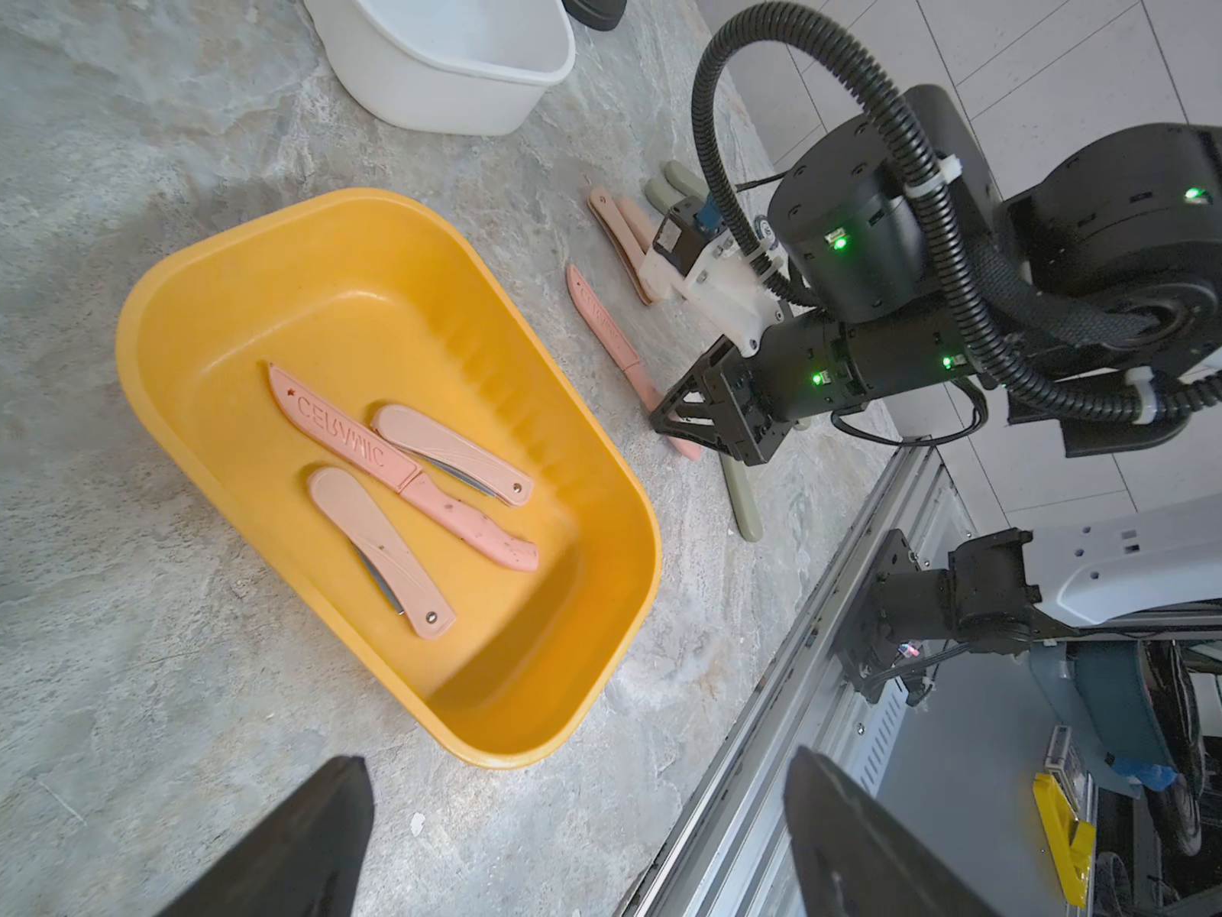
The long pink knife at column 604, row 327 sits 39.1 centimetres from the camera.
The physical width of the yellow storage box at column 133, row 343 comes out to 16.1 centimetres.
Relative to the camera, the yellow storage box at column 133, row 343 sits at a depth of 17.5 centimetres.
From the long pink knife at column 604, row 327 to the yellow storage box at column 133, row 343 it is 28.2 centimetres.
